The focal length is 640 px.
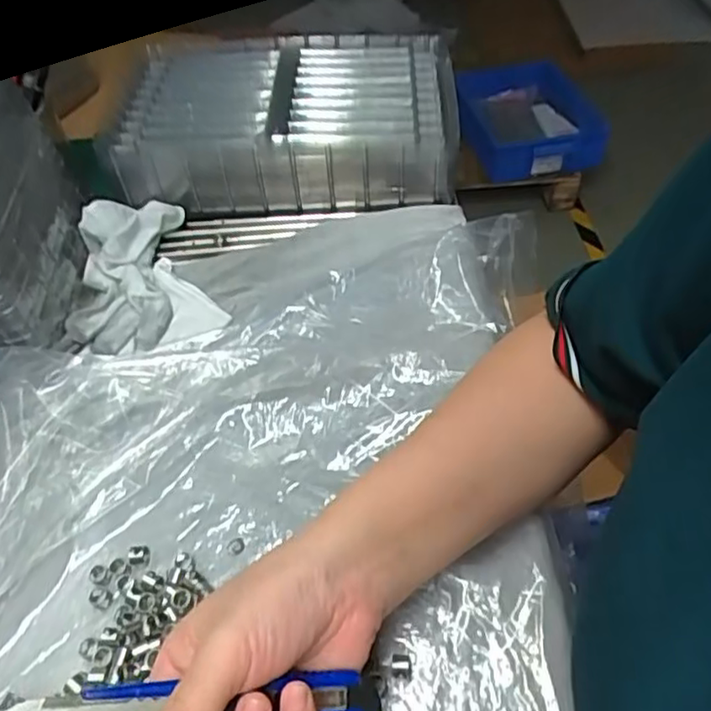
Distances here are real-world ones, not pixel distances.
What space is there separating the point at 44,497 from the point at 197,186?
0.279m

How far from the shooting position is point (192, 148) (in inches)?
20.32

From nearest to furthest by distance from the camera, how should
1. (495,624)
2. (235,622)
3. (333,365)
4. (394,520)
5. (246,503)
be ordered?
(235,622), (394,520), (495,624), (246,503), (333,365)

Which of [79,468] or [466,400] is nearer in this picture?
[466,400]

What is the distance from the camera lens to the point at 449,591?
1.082 feet

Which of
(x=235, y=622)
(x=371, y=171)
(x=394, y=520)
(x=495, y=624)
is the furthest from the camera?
(x=371, y=171)

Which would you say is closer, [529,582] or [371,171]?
[529,582]

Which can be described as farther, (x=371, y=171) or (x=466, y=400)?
(x=371, y=171)

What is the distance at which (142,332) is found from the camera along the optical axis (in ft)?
1.482

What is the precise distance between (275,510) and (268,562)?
0.354ft

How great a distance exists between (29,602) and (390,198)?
1.270 feet

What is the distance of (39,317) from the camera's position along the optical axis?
0.413 meters

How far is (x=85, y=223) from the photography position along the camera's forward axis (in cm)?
48.9

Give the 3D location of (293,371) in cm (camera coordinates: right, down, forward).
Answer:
(-4.0, 1.0, 41.4)

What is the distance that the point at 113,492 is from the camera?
15.04 inches

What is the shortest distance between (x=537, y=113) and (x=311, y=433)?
1766 millimetres

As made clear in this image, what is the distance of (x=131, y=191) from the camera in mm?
532

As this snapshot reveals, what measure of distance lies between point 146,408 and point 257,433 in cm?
7.4

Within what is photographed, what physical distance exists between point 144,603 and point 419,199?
363 mm

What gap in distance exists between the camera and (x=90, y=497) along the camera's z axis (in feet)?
1.242

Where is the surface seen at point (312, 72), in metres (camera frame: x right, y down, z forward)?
(-0.040, -0.258, 0.582)

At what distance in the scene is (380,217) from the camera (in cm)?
51.3

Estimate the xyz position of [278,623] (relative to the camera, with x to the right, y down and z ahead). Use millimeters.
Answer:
(-29, 102, 244)
